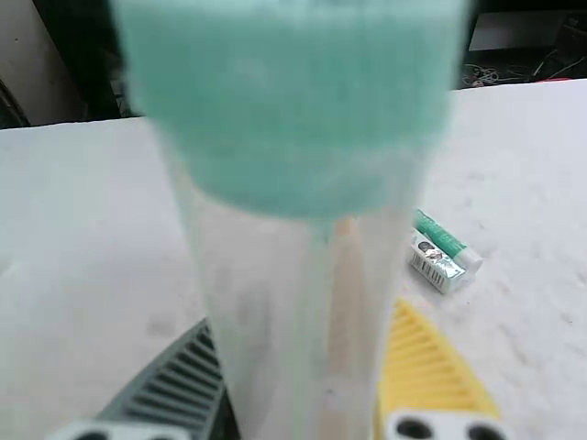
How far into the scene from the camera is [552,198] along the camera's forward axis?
1.094ft

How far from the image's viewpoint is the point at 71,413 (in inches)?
8.48

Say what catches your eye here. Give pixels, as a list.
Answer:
- clear pouch [293,303]

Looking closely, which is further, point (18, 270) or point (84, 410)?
point (18, 270)

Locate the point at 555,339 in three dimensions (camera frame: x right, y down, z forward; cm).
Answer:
(15.2, 6.8, 24.0)

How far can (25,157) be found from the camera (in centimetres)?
39.2

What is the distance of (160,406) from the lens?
0.279 ft

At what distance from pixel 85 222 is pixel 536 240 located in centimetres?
33.9

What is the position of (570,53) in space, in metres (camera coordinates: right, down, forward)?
(1.130, -0.689, 1.680)

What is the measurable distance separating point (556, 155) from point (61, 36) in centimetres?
125.8

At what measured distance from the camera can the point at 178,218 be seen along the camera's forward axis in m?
0.33

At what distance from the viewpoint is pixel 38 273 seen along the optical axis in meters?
0.29

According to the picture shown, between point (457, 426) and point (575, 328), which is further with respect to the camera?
point (575, 328)

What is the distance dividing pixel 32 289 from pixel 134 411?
9.50 inches

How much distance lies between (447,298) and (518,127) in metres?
0.24

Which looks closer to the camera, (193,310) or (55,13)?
(193,310)

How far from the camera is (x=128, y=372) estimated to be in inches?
9.14

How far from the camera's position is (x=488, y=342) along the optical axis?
0.788 feet
